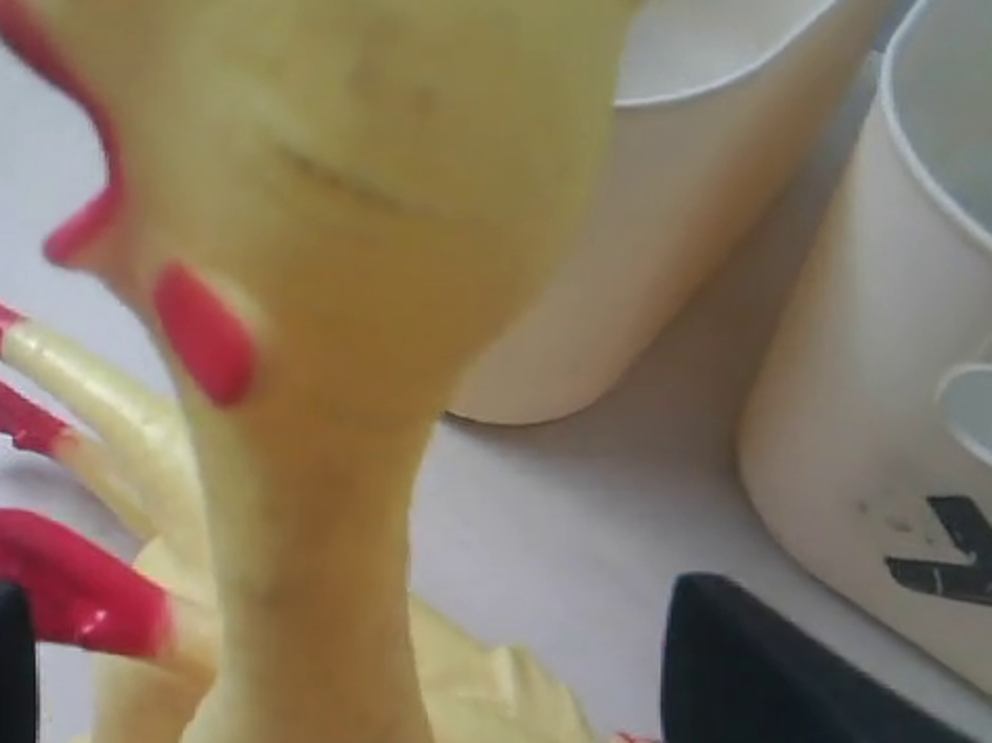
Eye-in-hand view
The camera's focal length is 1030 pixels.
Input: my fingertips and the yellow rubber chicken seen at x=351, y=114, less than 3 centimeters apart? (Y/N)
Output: N
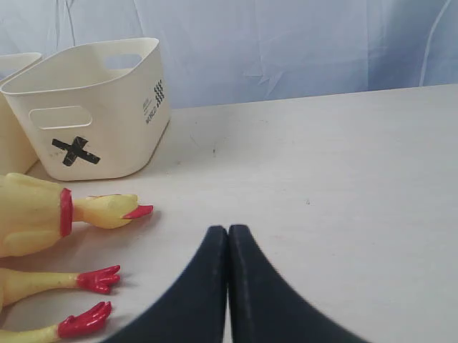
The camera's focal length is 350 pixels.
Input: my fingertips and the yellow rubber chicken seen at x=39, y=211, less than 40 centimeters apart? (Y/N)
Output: Y
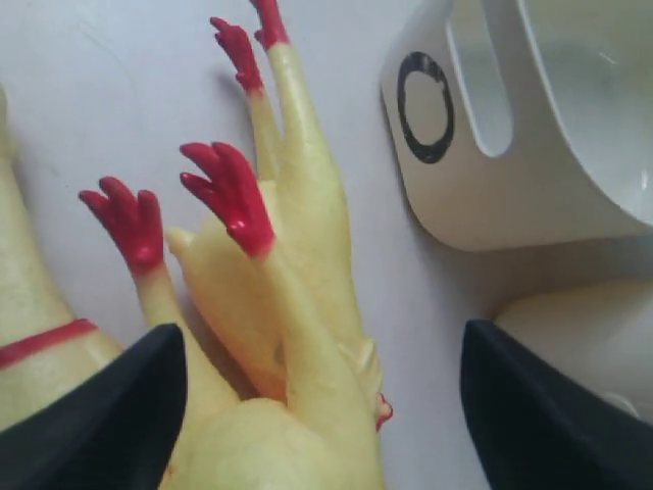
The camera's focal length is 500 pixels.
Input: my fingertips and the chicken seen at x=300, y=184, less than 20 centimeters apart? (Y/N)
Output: Y
